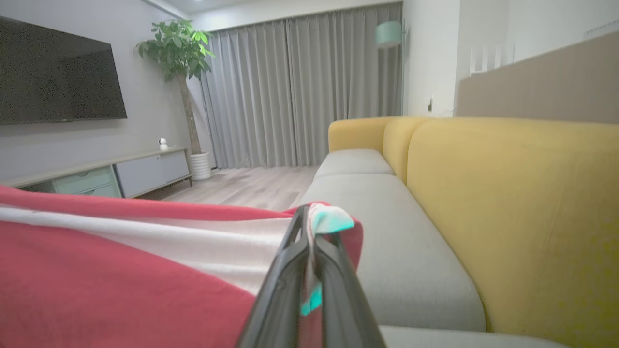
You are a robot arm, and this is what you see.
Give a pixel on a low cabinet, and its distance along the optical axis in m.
(121, 174), 2.04 meters

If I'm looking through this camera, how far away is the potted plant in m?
In camera coordinates, the potted plant has a depth of 2.77 meters.

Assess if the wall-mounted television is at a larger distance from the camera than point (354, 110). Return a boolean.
False

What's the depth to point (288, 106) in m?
The estimated depth of point (288, 106) from the camera is 3.60 meters.

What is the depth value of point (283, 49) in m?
Relative to the camera, point (283, 49) sits at a depth of 3.39 meters.

